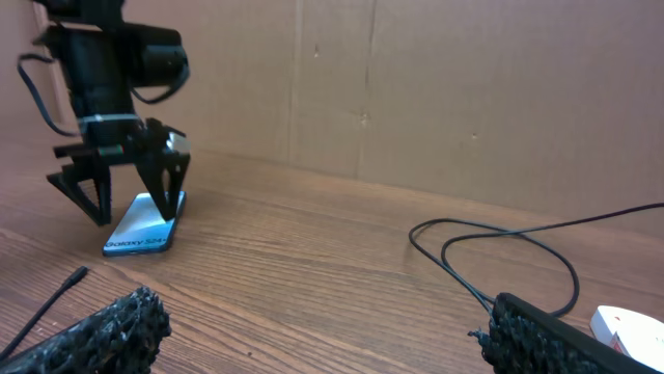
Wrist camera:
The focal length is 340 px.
[request] Give the lateral move that would center the gripper on the phone. Report lengths in cm. A rough figure will do. Number only. Use signs: + is right.
[reply] -24
[request] What's the approach distance from the fingertips to the phone (cm)? A rough figure will do. Number only.
[reply] 29
